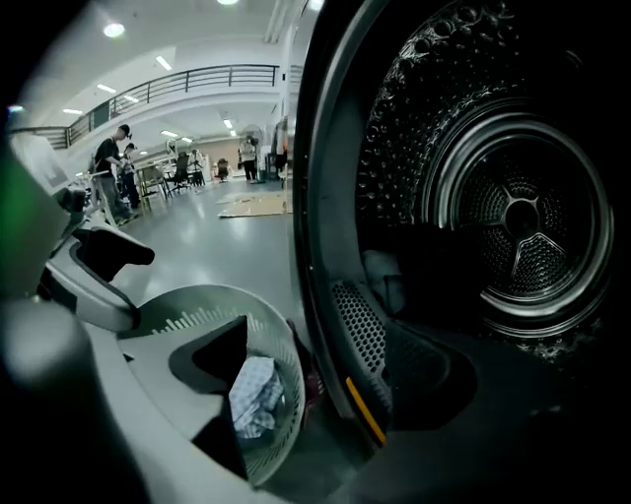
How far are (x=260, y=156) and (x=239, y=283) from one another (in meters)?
4.257

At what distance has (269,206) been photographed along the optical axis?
1655mm

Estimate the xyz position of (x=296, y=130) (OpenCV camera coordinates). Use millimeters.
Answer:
(-22, -142, 150)

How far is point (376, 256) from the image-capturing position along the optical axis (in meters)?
0.223

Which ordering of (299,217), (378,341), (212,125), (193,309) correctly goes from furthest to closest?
1. (212,125)
2. (193,309)
3. (299,217)
4. (378,341)

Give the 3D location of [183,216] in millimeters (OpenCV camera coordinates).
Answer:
(-1582, -391, 1433)

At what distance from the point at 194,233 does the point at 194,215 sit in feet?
2.018

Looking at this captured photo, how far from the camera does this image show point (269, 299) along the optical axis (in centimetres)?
58.3

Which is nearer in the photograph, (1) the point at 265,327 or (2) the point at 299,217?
(2) the point at 299,217

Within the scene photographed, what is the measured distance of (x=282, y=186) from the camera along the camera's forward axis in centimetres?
283.3

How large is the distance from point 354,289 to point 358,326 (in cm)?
4.8

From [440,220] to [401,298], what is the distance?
14.19 inches

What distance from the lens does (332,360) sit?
18.3 centimetres

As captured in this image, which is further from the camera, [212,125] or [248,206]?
[212,125]

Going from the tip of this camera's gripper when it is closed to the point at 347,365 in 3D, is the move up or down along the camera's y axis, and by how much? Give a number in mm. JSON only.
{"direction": "down", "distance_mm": 90}

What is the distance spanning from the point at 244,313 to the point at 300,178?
27.6 centimetres

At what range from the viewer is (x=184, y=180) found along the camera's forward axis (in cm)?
320.6

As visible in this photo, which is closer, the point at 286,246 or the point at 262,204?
the point at 286,246

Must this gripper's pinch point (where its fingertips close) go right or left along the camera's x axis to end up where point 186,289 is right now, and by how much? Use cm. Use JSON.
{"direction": "left", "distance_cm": 24.6}

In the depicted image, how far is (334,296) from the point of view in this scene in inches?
7.24

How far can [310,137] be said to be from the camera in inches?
5.63

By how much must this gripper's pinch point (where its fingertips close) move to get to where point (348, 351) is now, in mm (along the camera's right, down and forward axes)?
(47, 71, 48)

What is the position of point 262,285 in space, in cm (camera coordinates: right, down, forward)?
(-23.7, 17.2, 64.6)

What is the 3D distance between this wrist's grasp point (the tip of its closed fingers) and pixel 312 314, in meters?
0.121

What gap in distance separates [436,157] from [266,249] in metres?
0.910

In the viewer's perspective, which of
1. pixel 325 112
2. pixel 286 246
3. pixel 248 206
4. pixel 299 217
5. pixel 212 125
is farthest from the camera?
pixel 212 125

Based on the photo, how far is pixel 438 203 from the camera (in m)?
0.371
